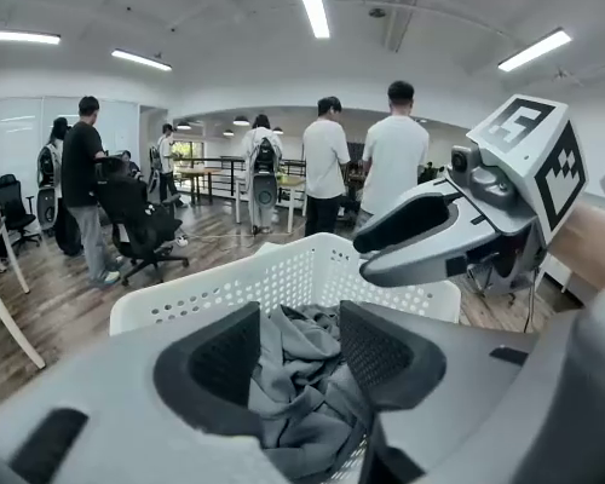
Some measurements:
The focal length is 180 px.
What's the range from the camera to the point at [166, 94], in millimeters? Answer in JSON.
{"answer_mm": 3135}
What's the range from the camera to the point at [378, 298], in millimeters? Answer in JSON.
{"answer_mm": 317}
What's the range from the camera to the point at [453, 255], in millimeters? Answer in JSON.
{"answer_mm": 103}
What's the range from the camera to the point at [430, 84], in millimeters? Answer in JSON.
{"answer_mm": 2299}
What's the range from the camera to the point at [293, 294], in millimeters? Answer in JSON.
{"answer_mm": 348}
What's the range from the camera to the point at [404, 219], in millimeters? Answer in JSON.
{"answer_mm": 175}
